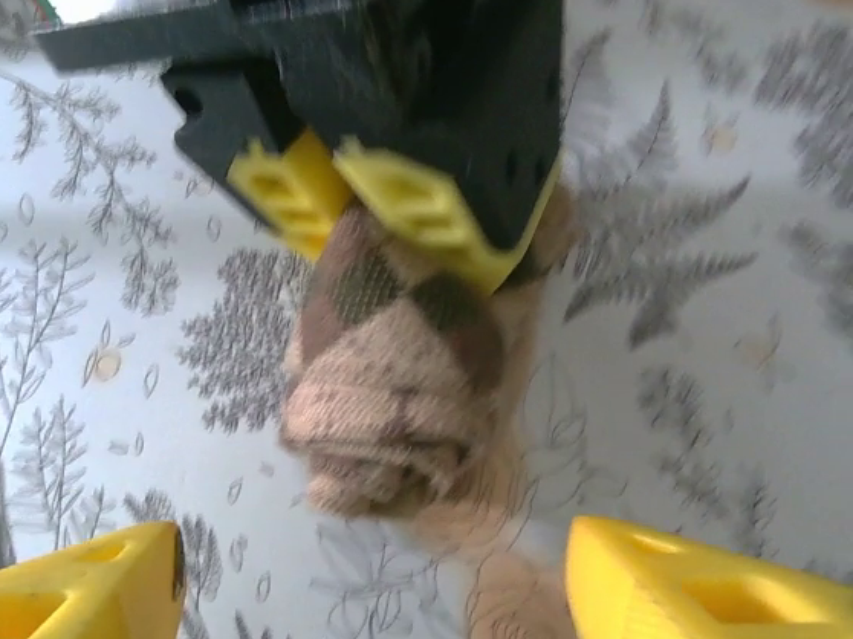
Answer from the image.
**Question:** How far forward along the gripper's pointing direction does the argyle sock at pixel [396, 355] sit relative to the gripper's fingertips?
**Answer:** Approximately 2.9 cm.

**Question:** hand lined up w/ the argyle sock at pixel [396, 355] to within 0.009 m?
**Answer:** No.

